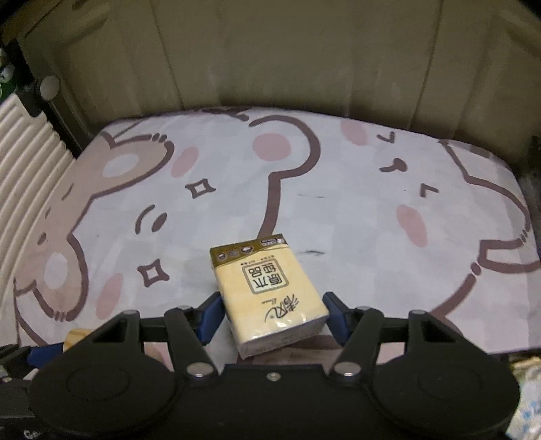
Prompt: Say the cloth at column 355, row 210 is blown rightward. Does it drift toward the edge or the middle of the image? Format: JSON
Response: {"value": "the edge"}

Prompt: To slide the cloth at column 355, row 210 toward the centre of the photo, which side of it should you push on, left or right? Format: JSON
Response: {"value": "right"}

